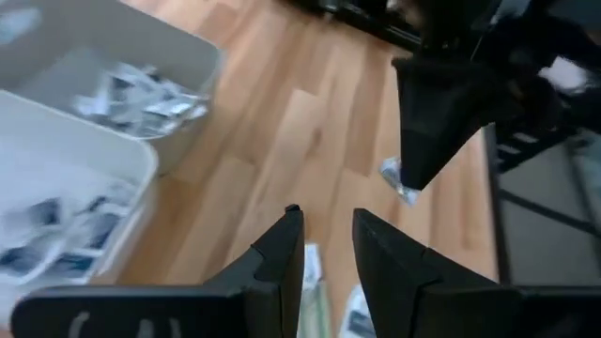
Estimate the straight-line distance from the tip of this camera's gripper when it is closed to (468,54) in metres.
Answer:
0.115

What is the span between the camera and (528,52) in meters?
0.165

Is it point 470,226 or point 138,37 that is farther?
point 470,226

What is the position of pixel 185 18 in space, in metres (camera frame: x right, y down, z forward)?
(-0.170, -0.223, 0.438)

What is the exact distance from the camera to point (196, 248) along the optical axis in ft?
0.958

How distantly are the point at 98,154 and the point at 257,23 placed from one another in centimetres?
31.8

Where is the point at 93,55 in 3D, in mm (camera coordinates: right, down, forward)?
(-249, -138, 359)

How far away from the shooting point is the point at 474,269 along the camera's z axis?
1.216ft

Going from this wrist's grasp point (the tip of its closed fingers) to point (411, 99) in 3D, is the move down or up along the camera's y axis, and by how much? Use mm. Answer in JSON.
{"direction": "up", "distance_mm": 63}

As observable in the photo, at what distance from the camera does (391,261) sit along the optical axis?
7.0cm

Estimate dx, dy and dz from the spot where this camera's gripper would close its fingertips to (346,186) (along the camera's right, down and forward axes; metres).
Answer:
(0.045, -0.001, 0.267)

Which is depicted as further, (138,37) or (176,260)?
(138,37)

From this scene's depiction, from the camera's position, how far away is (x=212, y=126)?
36.4 centimetres

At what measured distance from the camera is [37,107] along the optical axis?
23.5cm

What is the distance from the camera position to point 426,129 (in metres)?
0.180

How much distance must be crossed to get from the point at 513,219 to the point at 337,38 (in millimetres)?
1631

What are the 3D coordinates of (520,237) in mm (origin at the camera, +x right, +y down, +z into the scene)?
(1151, 345, 1587)

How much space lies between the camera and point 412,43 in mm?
551

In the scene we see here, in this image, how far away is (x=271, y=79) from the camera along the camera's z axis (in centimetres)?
42.8

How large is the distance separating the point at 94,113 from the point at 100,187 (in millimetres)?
77

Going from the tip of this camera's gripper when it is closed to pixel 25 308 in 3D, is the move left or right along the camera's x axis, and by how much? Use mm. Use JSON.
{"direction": "left", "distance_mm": 41}

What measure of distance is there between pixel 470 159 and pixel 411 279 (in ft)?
1.551

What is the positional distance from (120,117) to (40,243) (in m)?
0.130

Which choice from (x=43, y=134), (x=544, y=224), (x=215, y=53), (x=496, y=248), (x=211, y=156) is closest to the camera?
(x=43, y=134)

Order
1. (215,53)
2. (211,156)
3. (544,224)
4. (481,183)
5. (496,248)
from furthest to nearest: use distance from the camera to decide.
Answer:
(544,224), (481,183), (496,248), (211,156), (215,53)

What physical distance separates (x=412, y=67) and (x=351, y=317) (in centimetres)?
24.0
